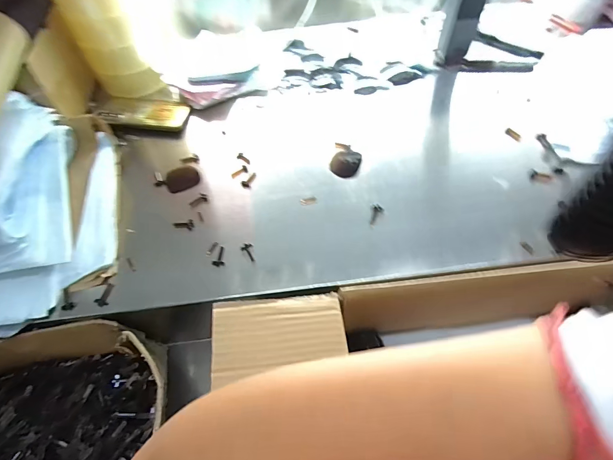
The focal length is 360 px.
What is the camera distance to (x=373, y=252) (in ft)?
1.55

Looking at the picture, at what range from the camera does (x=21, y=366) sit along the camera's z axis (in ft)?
1.58

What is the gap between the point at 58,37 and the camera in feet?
1.98

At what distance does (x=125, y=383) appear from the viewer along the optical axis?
468 mm

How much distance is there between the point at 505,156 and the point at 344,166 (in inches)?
9.70

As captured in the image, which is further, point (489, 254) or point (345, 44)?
point (345, 44)

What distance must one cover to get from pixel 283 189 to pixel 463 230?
0.26m

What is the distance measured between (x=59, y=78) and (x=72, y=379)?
45.5 centimetres

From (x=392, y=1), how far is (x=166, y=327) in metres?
0.80

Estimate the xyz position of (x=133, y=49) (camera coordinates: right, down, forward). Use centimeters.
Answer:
(-29.9, -31.1, 63.3)

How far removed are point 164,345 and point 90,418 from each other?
0.423ft

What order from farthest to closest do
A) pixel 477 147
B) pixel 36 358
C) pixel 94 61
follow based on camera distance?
1. pixel 94 61
2. pixel 477 147
3. pixel 36 358

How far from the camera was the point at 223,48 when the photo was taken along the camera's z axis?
71.4 cm

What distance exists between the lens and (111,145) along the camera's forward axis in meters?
0.59

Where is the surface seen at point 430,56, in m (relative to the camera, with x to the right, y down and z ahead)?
(0.241, -0.337, 0.712)

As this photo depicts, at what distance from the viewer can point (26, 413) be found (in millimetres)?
437

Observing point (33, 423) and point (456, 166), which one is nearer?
point (33, 423)

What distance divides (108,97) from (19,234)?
0.39 m

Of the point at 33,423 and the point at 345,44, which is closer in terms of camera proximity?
the point at 33,423

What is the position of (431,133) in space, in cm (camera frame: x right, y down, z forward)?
(20.3, -15.6, 59.0)

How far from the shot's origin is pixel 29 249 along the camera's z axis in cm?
42.1

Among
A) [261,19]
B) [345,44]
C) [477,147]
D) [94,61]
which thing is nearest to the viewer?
[477,147]

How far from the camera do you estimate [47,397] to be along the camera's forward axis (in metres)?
0.45
